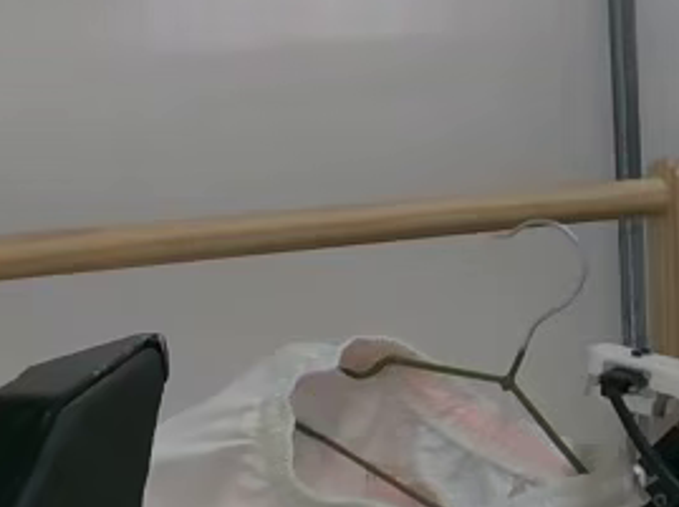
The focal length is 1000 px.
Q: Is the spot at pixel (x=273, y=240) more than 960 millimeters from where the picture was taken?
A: No
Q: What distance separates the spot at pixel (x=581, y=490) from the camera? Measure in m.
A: 0.46 meters
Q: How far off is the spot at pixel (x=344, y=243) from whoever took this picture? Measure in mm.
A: 654 millimeters
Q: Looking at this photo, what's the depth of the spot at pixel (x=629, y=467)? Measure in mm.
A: 451 millimeters
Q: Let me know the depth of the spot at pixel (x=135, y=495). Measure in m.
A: 0.10 meters
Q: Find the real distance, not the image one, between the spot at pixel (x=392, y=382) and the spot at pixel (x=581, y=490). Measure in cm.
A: 10 centimeters
